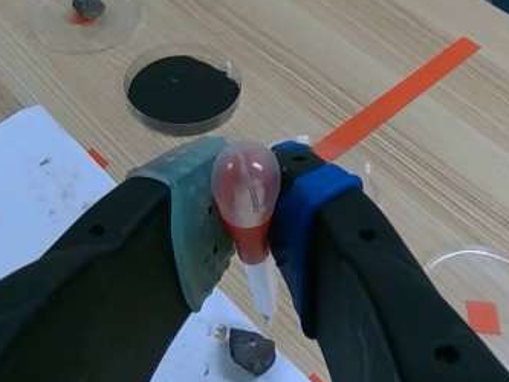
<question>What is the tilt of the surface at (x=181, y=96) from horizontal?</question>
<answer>2 degrees.</answer>
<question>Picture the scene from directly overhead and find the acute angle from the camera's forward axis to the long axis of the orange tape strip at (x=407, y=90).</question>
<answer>45 degrees.</answer>
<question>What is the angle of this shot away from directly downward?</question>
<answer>34 degrees.</answer>
